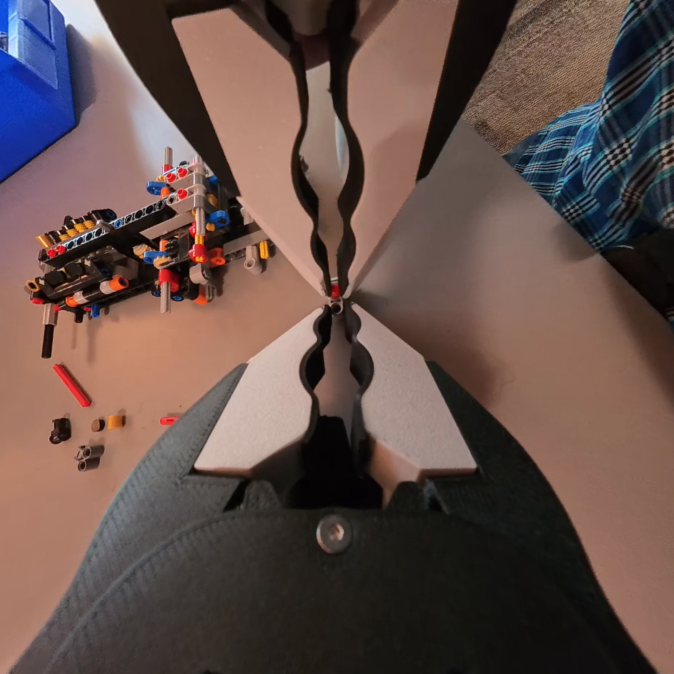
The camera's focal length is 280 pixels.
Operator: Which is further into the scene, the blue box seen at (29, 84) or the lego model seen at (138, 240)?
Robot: the blue box
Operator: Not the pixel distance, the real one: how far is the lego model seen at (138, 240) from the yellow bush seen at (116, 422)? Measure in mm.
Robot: ~116mm
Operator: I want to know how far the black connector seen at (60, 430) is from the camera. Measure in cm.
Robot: ~18.8cm
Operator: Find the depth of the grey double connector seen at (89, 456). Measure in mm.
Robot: ~175mm
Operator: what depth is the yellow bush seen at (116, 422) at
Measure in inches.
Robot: ~7.0in
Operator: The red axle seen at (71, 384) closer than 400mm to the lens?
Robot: yep
